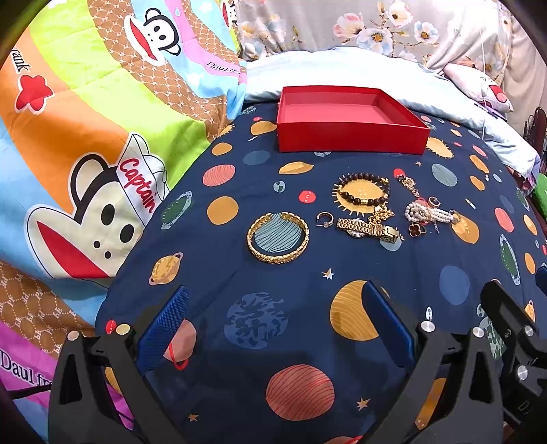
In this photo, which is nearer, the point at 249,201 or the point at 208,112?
the point at 249,201

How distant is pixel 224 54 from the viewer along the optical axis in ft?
1.798

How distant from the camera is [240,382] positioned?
120mm

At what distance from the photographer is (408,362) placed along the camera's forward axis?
5.3 centimetres

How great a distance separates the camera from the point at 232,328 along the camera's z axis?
149 millimetres

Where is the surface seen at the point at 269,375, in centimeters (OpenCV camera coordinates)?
(-0.3, 11.1, 12.2)

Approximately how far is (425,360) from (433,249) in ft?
0.560

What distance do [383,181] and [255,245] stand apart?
0.582ft

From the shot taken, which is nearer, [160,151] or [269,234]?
[269,234]

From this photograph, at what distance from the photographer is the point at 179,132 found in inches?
11.57

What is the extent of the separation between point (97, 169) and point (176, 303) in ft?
0.731

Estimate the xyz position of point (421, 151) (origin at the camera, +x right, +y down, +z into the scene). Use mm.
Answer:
(237, -113, 264)

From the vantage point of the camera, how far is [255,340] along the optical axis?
5.60 inches

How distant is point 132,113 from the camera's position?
0.737 feet

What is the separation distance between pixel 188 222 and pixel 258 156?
0.480 feet

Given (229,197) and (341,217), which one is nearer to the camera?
(341,217)

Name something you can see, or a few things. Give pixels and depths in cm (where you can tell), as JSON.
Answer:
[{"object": "pearl bracelet", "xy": [427, 212]}, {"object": "gold chain bangle", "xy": [279, 237]}, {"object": "empty red box", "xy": [352, 118]}, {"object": "gold watch", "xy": [368, 229], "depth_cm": 19.3}, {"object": "cartoon-monkey quilt", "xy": [85, 137]}, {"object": "dark bead bracelet", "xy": [363, 188]}]

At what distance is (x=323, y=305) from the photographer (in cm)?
15.5
